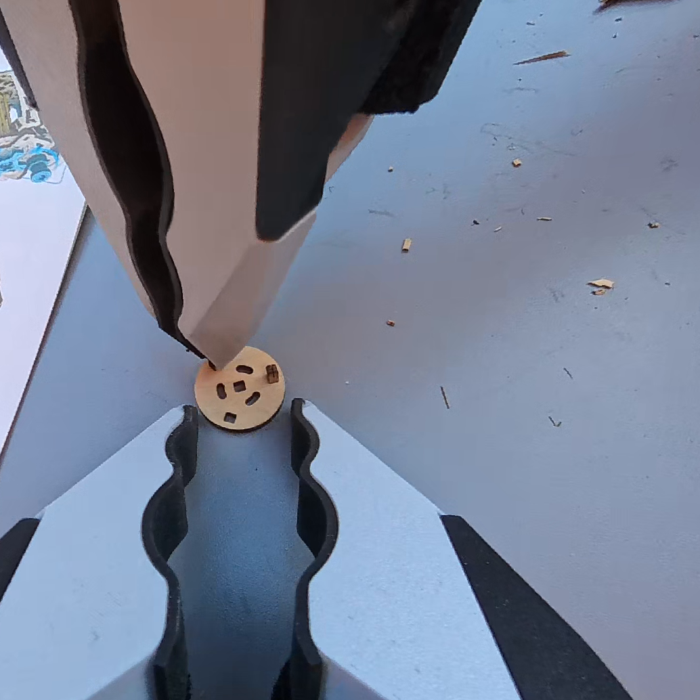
(1) Which object lies further away from the lens, the small round wooden disc at [239, 388] or the grey table at [619, 245]? Answer in a sentence.
Solution: Of the small round wooden disc at [239, 388] and the grey table at [619, 245], the one farther from the camera is the grey table.
(2) how far away is the spot at [67, 250] from the small round wooden disc at [239, 388]
Answer in a sentence.
Solution: A string stretched from the small round wooden disc at [239, 388] to the spot at [67, 250] would measure 2.8 inches.
(3) Compute the depth of the spot at [318, 619] in camera coordinates. Answer in a sentence.
Solution: Seen from the camera, the spot at [318, 619] lies at a depth of 2.8 inches.
(4) Check whether the distance from the camera to the spot at [592, 585] exceeds 4 inches. (yes/no)
Solution: Yes.
(5) Please estimate how far the grey table at [619, 245] lies from the spot at [615, 451]. Answer in a sentence.
Solution: From the grey table at [619, 245] to the spot at [615, 451] it is 2.7 inches.
(6) camera to the spot at [615, 451] distance pls
Answer in a sentence.
Solution: Measured from the camera, the spot at [615, 451] is 6.4 inches away.
